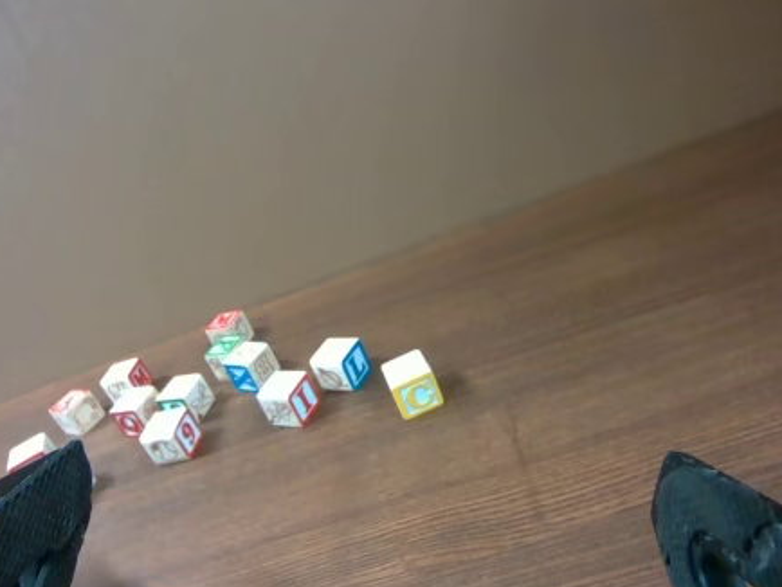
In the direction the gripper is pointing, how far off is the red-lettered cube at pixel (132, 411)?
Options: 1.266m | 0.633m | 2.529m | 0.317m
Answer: 0.317m
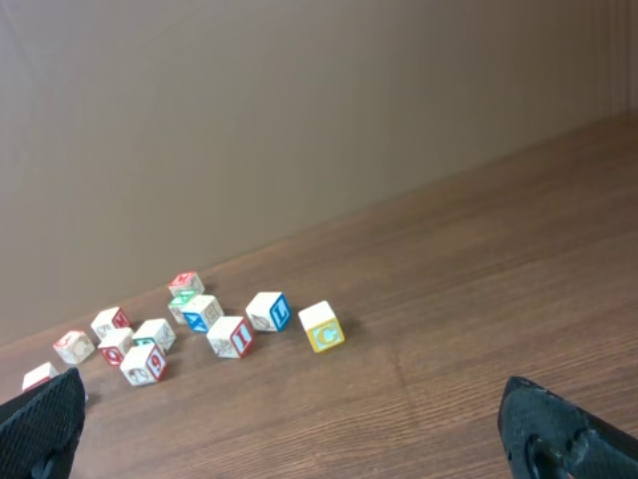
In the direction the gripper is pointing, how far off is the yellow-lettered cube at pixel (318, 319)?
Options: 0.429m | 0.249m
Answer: 0.249m
